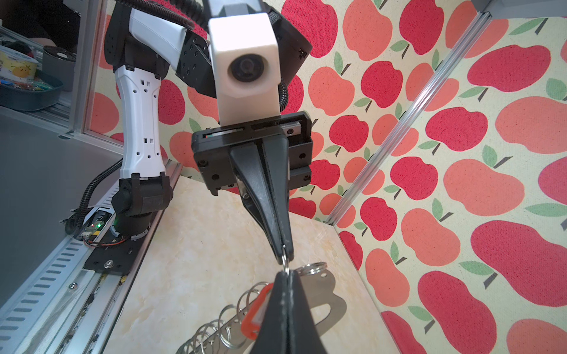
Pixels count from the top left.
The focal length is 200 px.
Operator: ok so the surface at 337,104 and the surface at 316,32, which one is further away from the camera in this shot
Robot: the surface at 337,104
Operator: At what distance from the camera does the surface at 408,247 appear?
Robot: about 688 millimeters
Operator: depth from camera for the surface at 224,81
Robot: about 112 millimeters
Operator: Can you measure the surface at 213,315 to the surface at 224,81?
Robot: about 446 millimeters
